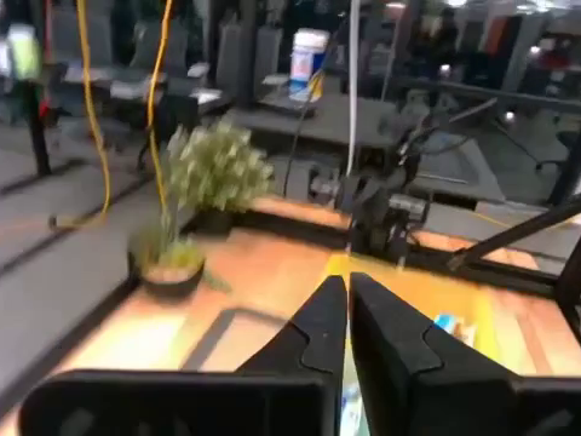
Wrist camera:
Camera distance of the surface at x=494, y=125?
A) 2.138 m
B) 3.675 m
B) 3.675 m
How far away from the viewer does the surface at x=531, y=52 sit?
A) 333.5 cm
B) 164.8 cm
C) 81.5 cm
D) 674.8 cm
A) 333.5 cm
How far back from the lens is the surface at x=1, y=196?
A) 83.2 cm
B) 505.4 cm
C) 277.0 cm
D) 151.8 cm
C) 277.0 cm
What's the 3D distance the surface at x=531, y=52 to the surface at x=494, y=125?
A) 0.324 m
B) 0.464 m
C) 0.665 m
C) 0.665 m
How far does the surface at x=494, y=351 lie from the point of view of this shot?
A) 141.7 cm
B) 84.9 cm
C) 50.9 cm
C) 50.9 cm
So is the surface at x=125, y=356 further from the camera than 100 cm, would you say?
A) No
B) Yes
A) No
